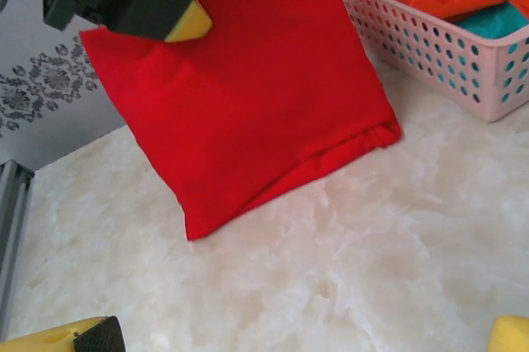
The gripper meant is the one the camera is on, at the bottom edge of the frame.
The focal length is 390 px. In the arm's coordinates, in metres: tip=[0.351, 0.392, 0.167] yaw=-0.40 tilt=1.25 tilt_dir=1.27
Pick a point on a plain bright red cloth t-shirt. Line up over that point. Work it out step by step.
Plain bright red cloth t-shirt: at (242, 114)
Spot straight below the gripper: below the picture
Offset right in the picture ~ -0.069 m
Offset up in the picture ~ 0.218 m
Picture right, in the arm's axes = (cos(yaw), sin(yaw)) = (cos(-0.40), sin(-0.40)) = (0.921, -0.389)
Picture up, in the arm's axes = (-sin(yaw), cos(yaw)) = (0.389, 0.921)
Move = offset right * picture right + offset up * picture up = -0.069 * (0.921, -0.389) + 0.218 * (0.389, 0.921) = (0.021, 0.228) m
Goal = tip + move = (0.351, 0.392) + (0.021, 0.228) = (0.372, 0.620) m
Length of the move = sqrt(0.021**2 + 0.228**2) = 0.229 m
Lined up already (within 0.02 m)? 0.229 >= 0.02, so no
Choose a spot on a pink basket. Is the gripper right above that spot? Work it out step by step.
Pink basket: at (488, 76)
Spot straight below the gripper: below the picture
Offset right in the picture ~ 0.117 m
Offset up in the picture ~ 0.221 m
Picture right, in the arm's axes = (cos(yaw), sin(yaw)) = (cos(-0.40), sin(-0.40)) = (0.921, -0.389)
Picture up, in the arm's axes = (-sin(yaw), cos(yaw)) = (0.389, 0.921)
Move = offset right * picture right + offset up * picture up = 0.117 * (0.921, -0.389) + 0.221 * (0.389, 0.921) = (0.194, 0.158) m
Goal = tip + move = (0.351, 0.392) + (0.194, 0.158) = (0.545, 0.550) m
Length of the move = sqrt(0.194**2 + 0.158**2) = 0.250 m
Lined up (within 0.02 m)? 0.250 >= 0.02, so no
